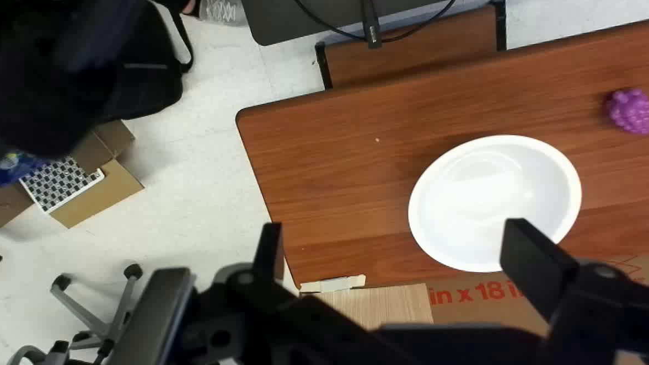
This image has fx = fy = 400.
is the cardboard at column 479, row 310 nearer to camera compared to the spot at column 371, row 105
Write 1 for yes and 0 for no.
0

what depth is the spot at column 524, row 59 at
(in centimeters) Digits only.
50.1

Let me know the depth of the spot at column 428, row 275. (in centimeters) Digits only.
69.5

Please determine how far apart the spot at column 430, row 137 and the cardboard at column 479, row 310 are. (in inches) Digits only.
12.5

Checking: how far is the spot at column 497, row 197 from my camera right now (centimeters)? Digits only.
59.0

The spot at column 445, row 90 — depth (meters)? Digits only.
0.528

